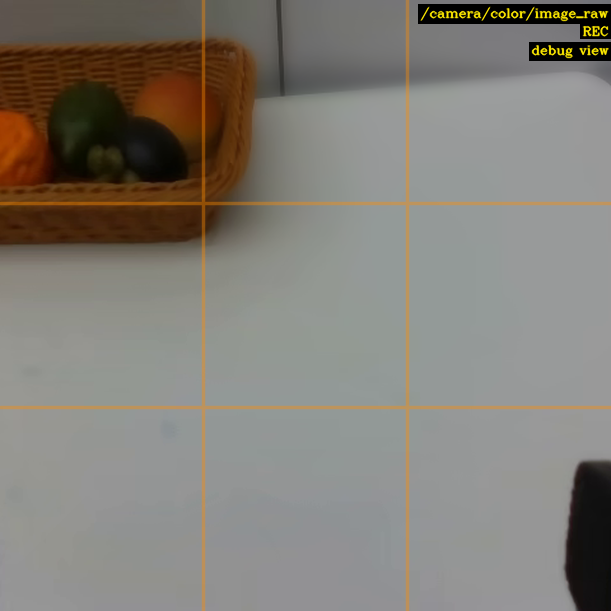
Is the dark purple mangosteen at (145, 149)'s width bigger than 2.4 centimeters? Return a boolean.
True
